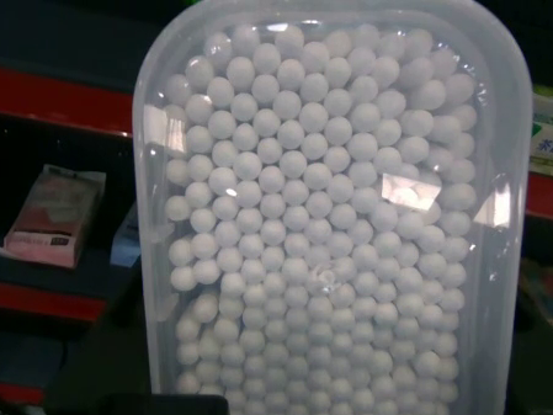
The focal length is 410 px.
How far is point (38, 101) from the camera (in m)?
0.351
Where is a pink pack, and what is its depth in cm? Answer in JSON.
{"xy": [46, 238], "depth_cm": 67.6}
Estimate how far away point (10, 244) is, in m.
0.664
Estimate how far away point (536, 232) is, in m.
0.861
